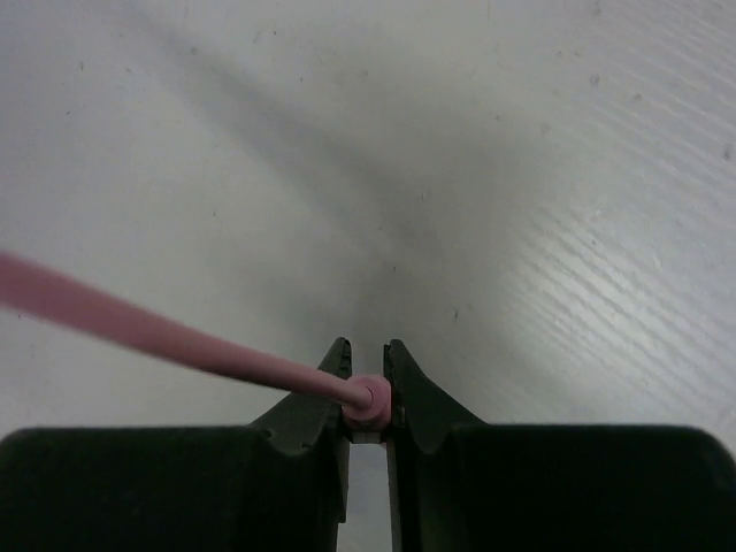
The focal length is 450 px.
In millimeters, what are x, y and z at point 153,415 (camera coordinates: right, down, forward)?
(-93, 56, 187)

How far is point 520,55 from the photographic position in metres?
0.138

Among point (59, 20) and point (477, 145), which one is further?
point (59, 20)

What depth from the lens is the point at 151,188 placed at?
0.568 feet

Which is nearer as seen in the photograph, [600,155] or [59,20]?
[600,155]

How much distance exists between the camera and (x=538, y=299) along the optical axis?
5.73 inches

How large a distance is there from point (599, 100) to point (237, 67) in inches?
4.78

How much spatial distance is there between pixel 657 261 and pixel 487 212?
0.053 m

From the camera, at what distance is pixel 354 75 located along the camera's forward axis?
15.0 cm

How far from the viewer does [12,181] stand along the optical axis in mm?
188

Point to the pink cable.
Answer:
[150, 326]

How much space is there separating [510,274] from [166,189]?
131mm

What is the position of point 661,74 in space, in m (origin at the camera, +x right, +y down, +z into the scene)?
(0.084, -0.061, 0.130)

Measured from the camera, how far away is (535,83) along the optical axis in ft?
0.454

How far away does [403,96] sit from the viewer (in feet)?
0.485

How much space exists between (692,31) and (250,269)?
0.158 metres

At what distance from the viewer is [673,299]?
136 mm

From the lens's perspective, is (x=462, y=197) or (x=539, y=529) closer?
(x=539, y=529)
